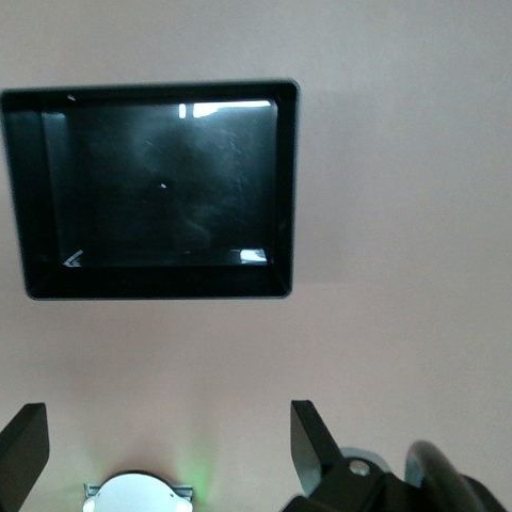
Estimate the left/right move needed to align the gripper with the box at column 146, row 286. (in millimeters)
51 mm to the left, roughly.
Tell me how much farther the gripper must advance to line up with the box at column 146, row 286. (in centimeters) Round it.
About 38 cm.
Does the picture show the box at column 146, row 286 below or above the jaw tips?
The box at column 146, row 286 appears above the jaw tips in the picture.
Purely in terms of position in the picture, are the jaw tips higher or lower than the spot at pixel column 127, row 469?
In the picture, the jaw tips appear higher than the spot at pixel column 127, row 469.
